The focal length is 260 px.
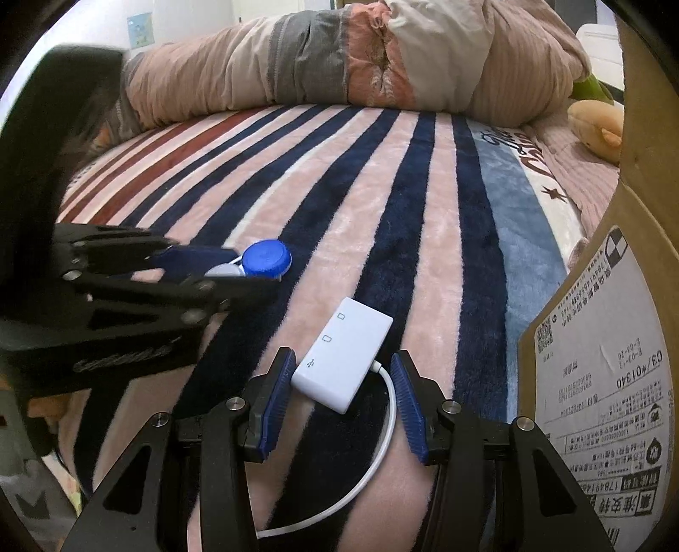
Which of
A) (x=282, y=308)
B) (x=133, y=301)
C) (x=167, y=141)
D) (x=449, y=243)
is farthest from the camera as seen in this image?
(x=167, y=141)

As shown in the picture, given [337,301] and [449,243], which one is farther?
[449,243]

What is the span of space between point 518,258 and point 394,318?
113mm

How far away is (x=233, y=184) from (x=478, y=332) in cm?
24.6

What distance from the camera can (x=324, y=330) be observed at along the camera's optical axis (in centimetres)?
11.8

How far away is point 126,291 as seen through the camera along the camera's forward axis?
0.236 ft

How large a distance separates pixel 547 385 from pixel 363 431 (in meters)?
0.085

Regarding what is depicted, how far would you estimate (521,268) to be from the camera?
155mm

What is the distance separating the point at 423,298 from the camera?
0.146 metres

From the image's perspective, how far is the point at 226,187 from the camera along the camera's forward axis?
0.751 feet

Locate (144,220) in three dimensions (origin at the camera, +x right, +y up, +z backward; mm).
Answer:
(-203, 72, -210)

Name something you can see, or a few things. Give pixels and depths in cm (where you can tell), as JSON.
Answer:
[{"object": "cardboard box", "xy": [602, 361]}, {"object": "white adapter", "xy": [343, 348], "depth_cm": 11.2}, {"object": "case", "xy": [267, 259], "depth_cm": 15.1}]

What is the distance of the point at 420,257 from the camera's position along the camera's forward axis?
0.540ft

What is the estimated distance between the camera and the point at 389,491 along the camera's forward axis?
3.38 inches

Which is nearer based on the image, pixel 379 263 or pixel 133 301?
pixel 133 301

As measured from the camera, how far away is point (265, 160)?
0.266 metres

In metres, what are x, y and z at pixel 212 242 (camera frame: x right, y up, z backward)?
(-0.096, 0.036, -0.181)

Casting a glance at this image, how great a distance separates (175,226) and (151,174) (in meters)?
0.194
